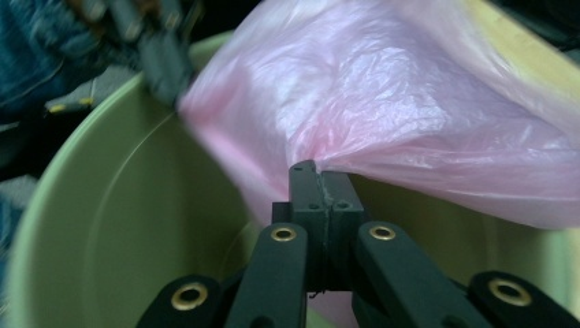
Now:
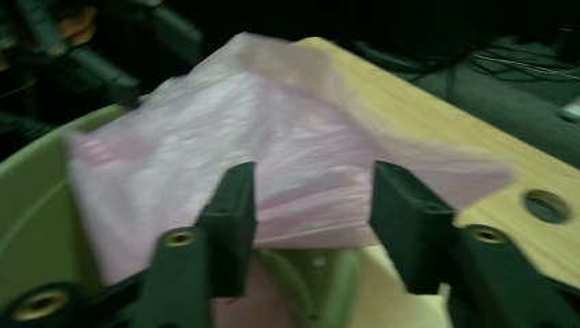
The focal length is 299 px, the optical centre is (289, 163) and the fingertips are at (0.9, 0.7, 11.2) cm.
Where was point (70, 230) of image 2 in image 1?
[175, 158]
